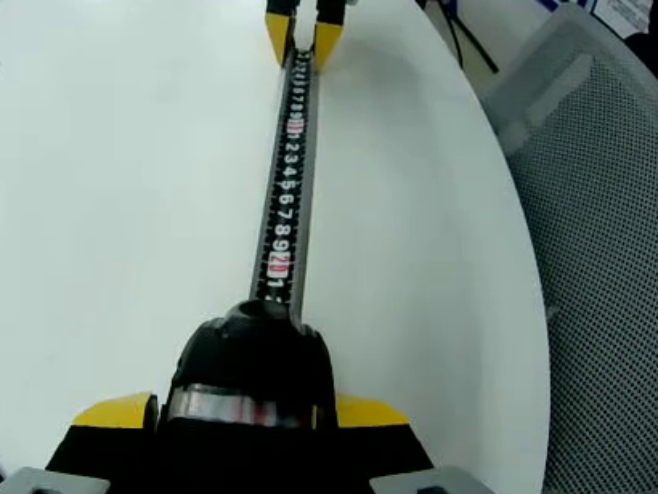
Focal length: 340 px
Input: Distance of the tape measure @ (246, 453) relative to the surface at (125, 319)?
Output: roughly 0.118 m
Input: From the camera's point of view, is the tape measure @ (246, 453) more than 0.03 m away? Yes or no?
Output: yes
Input: The surface at (21, 72) from the surface at (487, 262), distance?
Output: roughly 0.490 m
Input: Depth-wise, the surface at (477, 121) or the surface at (487, 262): which comes first?
Output: the surface at (487, 262)
Input: How far does the surface at (84, 50) sit from the surface at (212, 76)?
Output: roughly 0.181 m
Input: How far off is the surface at (212, 76) from whoever took this picture?
Output: roughly 0.248 m
Input: How much distance lies between the surface at (477, 121) and the surface at (158, 13), point to point?
Output: roughly 0.378 m
Input: Which one is farther, camera-wise: the surface at (84, 50) or the surface at (158, 13)?
Output: the surface at (158, 13)
